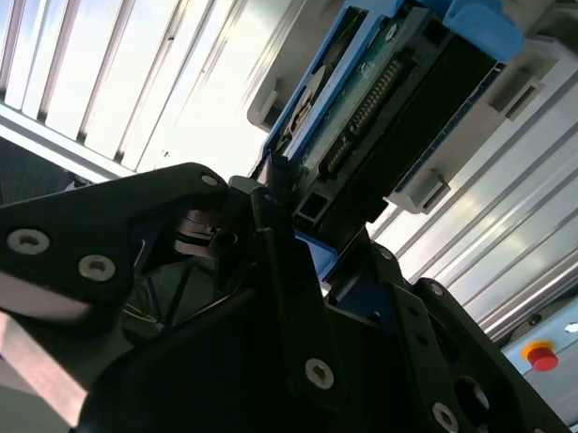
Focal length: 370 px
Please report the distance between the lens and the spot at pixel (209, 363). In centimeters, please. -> 6.7 cm
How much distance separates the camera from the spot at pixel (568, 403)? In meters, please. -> 0.523 m
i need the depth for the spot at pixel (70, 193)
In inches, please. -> 3.3 in
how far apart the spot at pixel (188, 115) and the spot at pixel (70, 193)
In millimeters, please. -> 291 mm
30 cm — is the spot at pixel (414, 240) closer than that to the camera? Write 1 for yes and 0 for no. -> 0
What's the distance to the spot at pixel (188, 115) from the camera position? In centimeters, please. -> 35.6 cm
